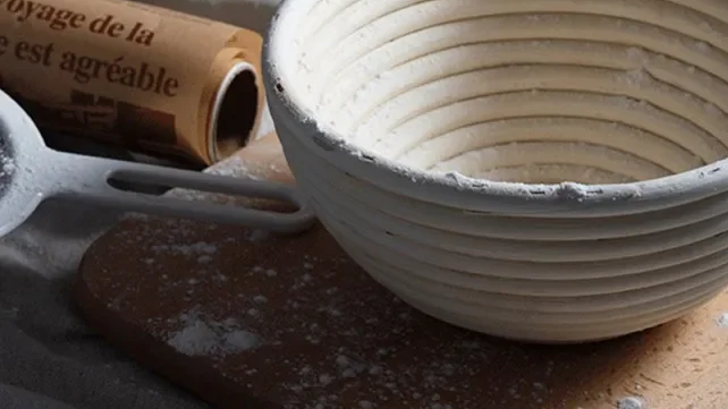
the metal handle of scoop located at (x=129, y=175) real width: 16 mm
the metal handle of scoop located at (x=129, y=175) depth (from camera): 816 mm
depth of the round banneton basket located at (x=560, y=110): 854 mm
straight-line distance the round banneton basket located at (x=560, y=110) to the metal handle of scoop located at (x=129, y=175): 161 mm
